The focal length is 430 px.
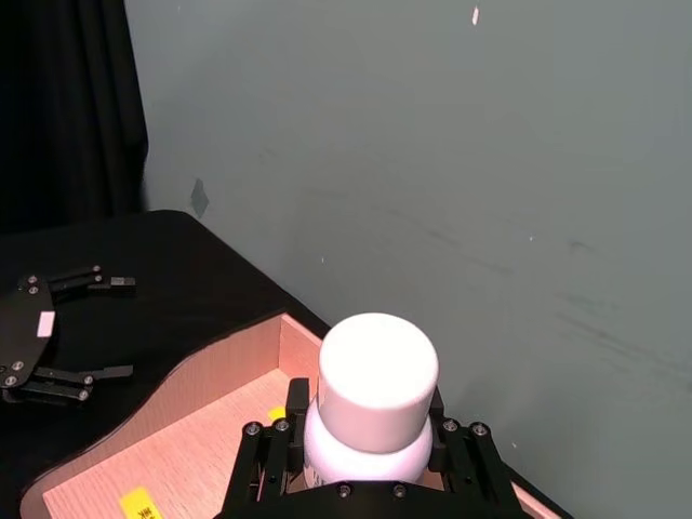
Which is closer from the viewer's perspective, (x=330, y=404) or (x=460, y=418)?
(x=330, y=404)

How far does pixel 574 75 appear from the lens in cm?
29.0

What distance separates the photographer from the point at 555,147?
0.311 meters

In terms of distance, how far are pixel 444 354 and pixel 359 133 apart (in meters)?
0.247

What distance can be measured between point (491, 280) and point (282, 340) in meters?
0.189

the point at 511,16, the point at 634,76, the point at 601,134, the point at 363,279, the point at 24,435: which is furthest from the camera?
the point at 363,279

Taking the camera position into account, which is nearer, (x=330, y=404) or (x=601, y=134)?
(x=330, y=404)

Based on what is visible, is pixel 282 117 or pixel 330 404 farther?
pixel 282 117

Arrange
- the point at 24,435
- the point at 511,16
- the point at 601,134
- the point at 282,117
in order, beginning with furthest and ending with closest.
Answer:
1. the point at 282,117
2. the point at 24,435
3. the point at 511,16
4. the point at 601,134

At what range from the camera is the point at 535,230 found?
33.7 centimetres

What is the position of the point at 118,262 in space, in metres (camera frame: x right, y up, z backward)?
(-0.337, -0.004, -0.635)

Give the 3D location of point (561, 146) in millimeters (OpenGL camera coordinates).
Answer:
(159, 83, -308)

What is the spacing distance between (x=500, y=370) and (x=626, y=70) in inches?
10.14

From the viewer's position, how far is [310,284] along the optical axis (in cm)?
58.2

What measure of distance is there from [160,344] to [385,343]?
0.434 meters

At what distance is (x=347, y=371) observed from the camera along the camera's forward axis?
116 millimetres

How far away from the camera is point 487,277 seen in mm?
380

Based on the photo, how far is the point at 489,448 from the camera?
12.9 centimetres

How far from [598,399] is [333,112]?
372mm

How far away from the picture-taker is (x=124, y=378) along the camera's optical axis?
11.43 inches

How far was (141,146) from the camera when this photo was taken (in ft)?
2.890

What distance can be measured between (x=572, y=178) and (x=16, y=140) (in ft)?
3.069

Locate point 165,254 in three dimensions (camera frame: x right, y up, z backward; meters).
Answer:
(-0.280, 0.008, -0.672)
